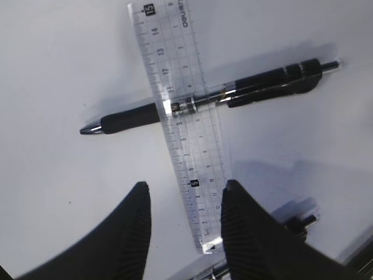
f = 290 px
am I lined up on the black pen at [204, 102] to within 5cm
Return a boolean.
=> true
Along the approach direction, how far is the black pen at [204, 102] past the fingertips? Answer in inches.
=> 1.9in
